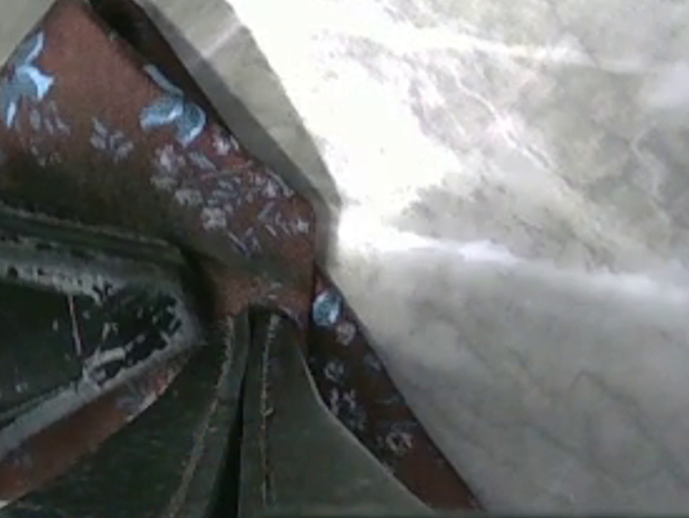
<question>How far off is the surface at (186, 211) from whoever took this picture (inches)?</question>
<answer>5.6</answer>
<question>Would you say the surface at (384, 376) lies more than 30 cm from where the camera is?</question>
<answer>no</answer>
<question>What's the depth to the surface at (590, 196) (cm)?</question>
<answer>13.3</answer>
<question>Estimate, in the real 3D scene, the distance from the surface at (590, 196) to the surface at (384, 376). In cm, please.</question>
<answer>4.1</answer>
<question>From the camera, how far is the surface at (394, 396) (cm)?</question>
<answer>14.9</answer>
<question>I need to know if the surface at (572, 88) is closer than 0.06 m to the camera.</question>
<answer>no</answer>
